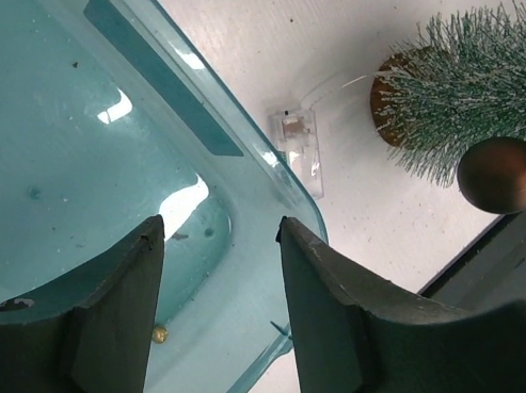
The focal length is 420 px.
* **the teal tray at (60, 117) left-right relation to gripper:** left
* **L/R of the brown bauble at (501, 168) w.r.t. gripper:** right
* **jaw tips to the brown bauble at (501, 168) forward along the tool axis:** 7.4 cm
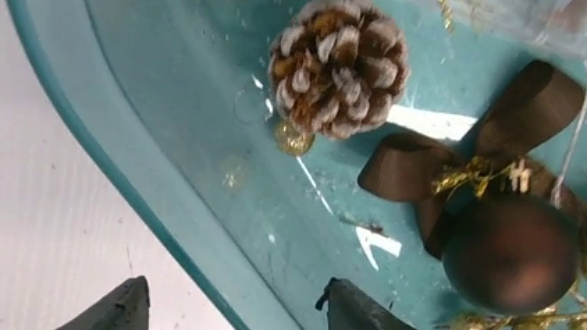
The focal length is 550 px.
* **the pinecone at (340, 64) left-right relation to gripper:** right
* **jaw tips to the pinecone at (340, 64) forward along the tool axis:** 5.7 cm
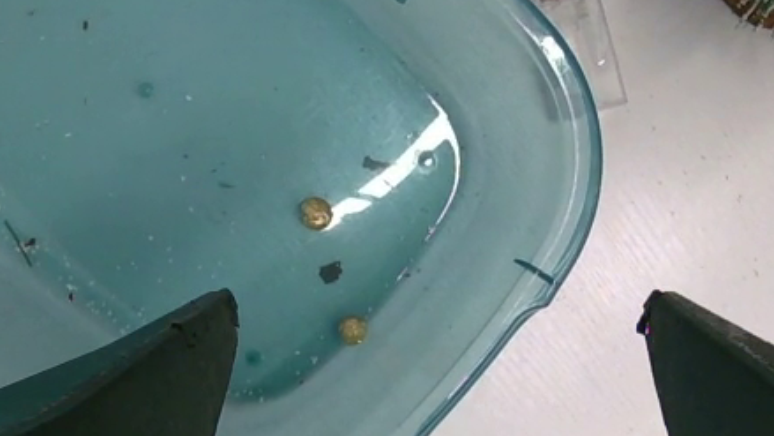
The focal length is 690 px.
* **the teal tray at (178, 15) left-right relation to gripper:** left
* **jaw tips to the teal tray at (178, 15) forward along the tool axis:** 19.4 cm
